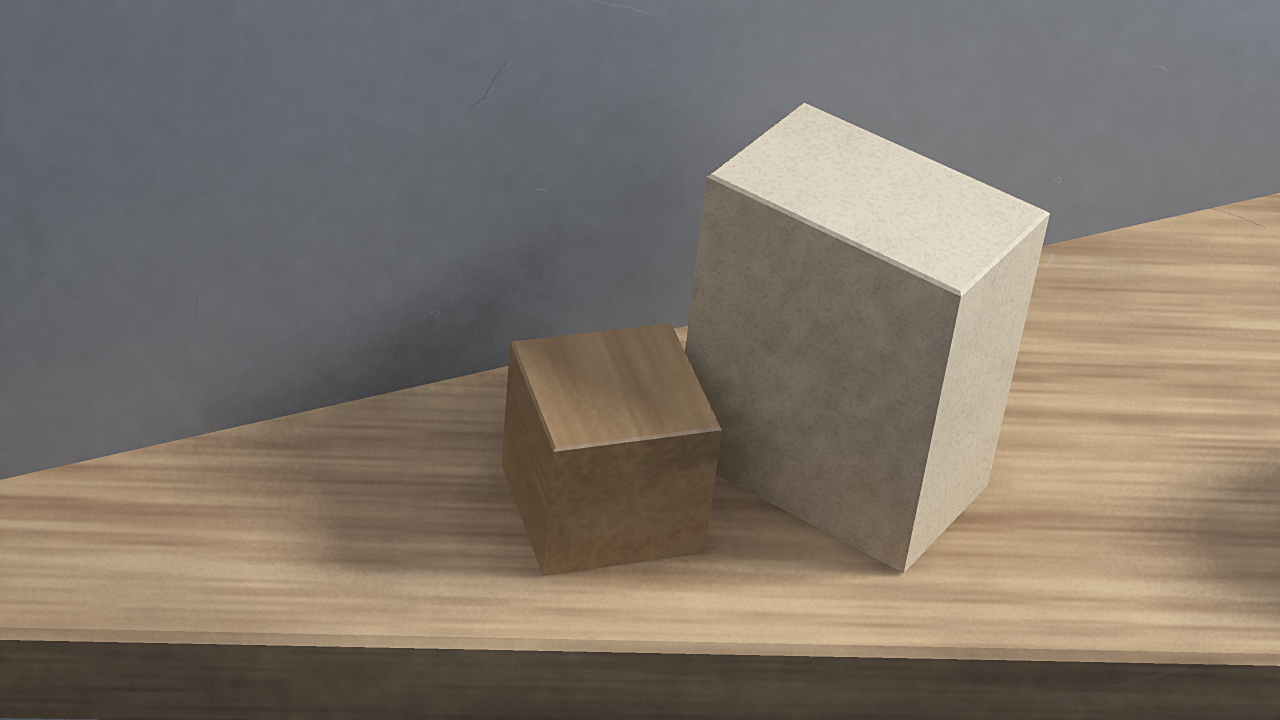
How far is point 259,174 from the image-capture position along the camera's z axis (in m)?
0.601

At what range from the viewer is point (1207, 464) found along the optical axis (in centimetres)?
66.8

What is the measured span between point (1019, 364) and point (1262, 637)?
0.361 ft

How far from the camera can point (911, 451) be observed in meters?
0.603

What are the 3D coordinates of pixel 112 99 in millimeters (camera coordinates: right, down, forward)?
(-117, -58, 571)

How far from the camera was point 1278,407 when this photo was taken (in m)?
0.689

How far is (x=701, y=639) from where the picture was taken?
602 millimetres

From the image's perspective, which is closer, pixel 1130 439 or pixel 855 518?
pixel 855 518

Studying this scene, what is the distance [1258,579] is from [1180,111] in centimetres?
15.5

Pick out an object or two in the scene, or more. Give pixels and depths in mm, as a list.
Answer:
- box (858, 329): 594 mm

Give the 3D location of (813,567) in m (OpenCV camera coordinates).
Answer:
(0.042, 0.050, 0.625)

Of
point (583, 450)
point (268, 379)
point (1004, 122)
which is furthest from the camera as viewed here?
point (1004, 122)

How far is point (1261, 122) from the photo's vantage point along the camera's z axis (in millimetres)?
746

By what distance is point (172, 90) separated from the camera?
0.577 m

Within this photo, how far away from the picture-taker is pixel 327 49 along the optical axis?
58.8 centimetres

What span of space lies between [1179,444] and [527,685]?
0.621 ft

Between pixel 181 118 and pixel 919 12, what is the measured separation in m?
0.196

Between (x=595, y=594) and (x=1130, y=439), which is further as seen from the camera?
(x=1130, y=439)
